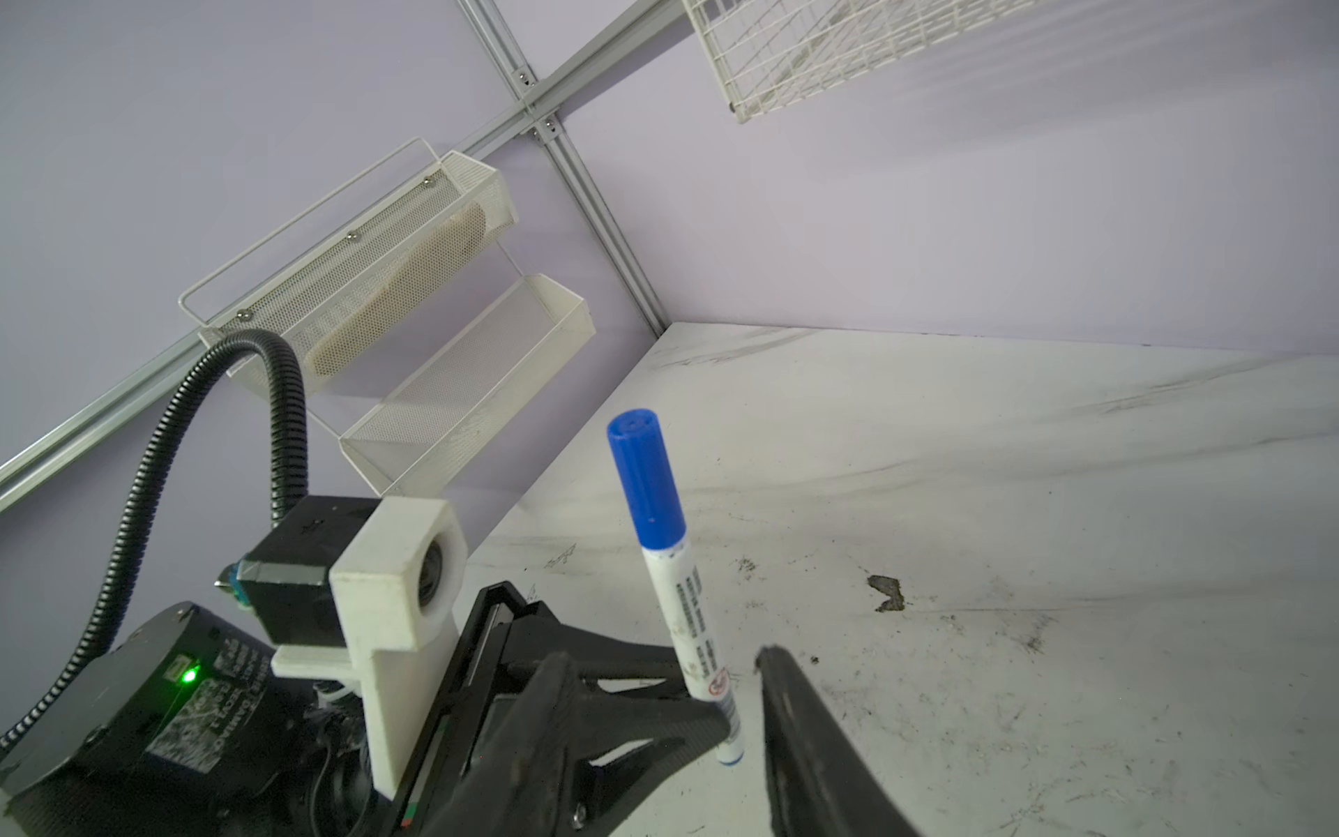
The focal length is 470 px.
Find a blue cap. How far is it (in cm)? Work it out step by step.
Pixel: (634, 431)
Edges: (628, 412), (665, 548)
Size in the image = √((665 - 628)² + (548 - 412)²) = 141 px
True size ≈ 3.6 cm
Depth = focal length · true size / size in the image = 470 · 3.6 / 141 = 12.0 cm
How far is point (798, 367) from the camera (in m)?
0.59
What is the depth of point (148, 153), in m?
0.47
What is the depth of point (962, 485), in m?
0.38
